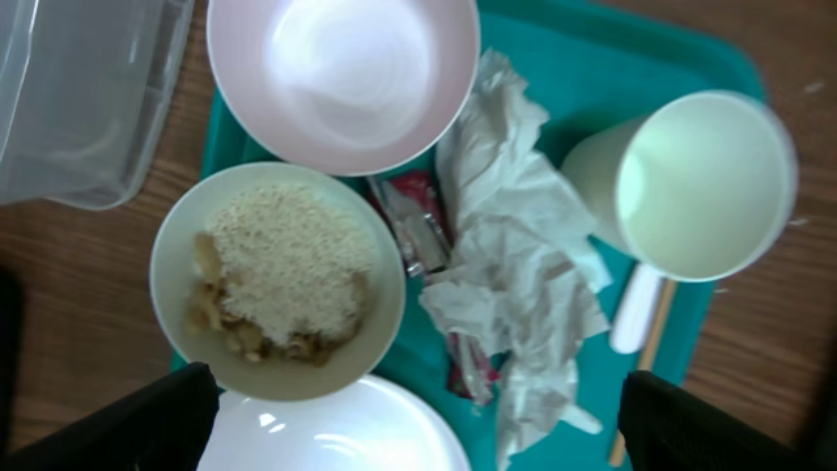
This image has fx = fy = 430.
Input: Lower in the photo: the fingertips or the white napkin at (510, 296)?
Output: the fingertips
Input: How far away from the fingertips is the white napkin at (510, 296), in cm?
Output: 9.7
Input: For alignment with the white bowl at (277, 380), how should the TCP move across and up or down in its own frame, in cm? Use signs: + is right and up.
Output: -7.3, -9.2
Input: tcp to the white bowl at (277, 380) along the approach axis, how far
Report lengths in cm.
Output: 9.4
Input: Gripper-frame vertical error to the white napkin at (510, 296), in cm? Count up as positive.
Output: -3.1
